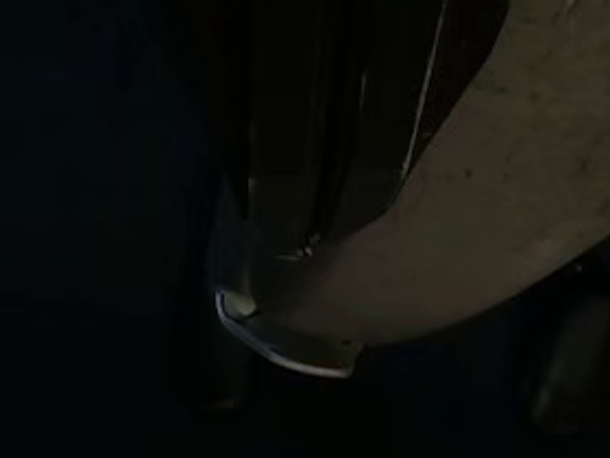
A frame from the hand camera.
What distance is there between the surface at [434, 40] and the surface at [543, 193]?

~7.8 cm

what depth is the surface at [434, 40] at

~7.3 cm

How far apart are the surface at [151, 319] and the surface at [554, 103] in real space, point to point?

~53.1 cm

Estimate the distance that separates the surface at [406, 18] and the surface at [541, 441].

~62.3 cm

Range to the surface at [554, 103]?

~12.7 cm

